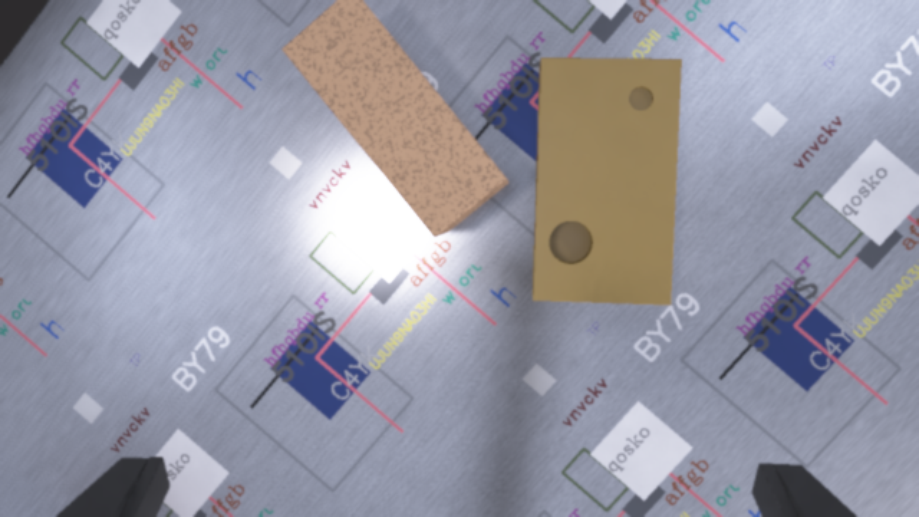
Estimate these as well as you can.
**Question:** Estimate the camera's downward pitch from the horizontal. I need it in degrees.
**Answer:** 84°

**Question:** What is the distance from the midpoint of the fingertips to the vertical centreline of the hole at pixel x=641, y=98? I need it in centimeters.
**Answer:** 12.7 cm

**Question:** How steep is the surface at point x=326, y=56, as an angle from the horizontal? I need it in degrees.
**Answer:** 0°

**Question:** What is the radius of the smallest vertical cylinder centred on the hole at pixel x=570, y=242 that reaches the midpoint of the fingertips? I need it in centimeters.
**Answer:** 4.3 cm

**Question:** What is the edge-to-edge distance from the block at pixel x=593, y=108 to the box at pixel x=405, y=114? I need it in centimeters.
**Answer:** 1.6 cm

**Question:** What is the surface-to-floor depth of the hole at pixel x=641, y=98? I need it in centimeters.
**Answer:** 0.4 cm

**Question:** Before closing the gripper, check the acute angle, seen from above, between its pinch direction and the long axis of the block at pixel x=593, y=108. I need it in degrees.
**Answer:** 89°

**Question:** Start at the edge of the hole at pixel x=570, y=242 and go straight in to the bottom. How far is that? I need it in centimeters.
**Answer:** 1.5 cm

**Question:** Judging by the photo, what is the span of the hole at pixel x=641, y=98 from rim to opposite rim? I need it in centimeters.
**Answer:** 1.3 cm

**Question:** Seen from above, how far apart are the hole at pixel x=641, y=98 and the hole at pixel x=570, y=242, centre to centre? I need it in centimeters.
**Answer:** 8.8 cm

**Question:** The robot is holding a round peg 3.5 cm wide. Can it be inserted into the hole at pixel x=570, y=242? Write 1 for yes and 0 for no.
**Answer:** 0

